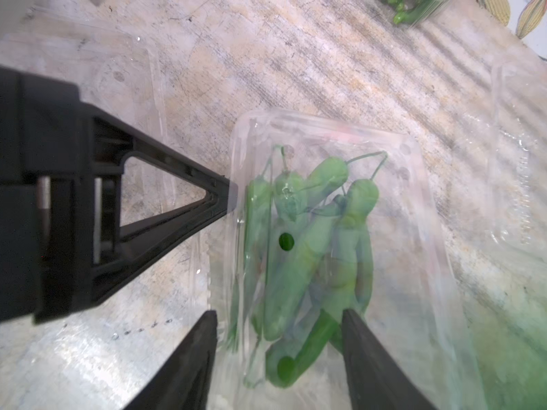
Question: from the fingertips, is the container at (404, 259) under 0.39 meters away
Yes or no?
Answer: yes

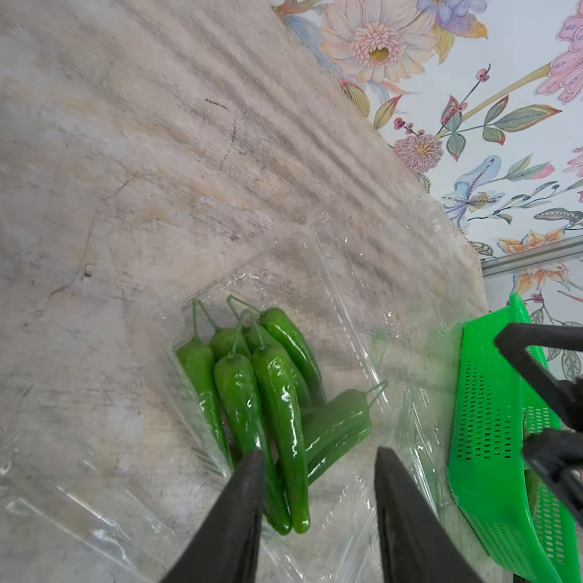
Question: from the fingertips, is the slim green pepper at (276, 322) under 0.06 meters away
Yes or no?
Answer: no

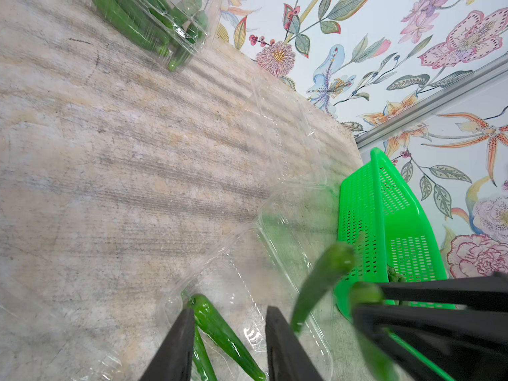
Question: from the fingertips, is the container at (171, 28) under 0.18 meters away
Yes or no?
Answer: no

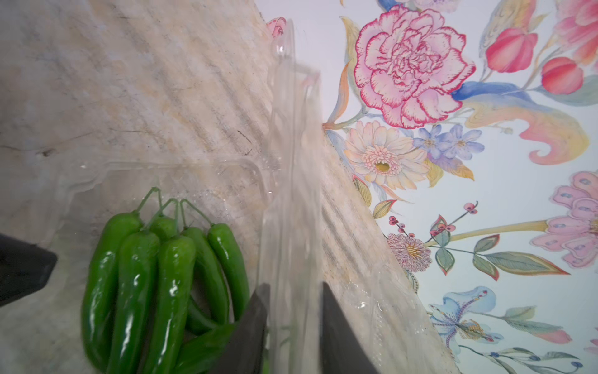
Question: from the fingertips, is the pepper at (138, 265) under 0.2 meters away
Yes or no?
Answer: yes

